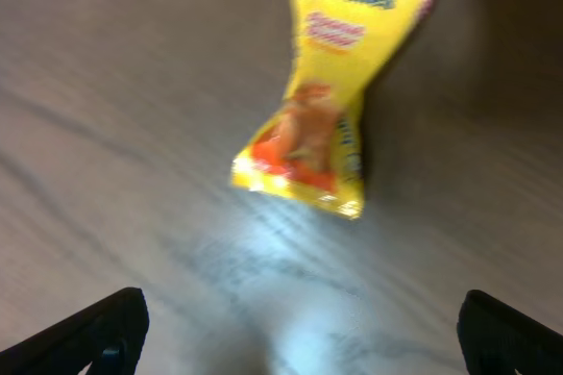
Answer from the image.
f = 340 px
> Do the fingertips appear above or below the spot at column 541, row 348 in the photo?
Above.
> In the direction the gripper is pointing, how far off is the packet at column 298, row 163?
2.7 inches.
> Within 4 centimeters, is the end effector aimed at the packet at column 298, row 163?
Yes.
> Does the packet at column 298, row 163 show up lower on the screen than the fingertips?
No.
